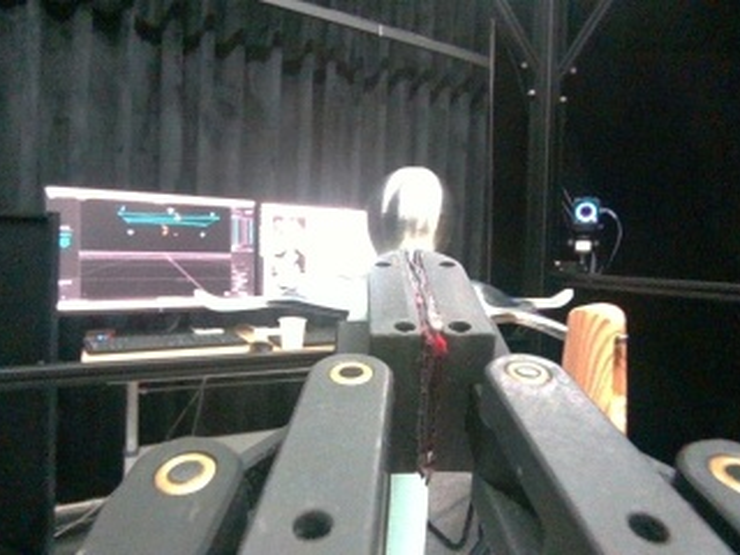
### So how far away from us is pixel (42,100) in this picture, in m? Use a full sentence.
Pixel (42,100) appears at a camera distance of 1.66 m.

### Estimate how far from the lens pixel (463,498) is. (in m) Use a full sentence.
The depth of pixel (463,498) is 2.12 m.

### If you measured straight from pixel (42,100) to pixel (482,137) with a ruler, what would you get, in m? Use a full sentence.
The distance from pixel (42,100) to pixel (482,137) is 1.96 m.

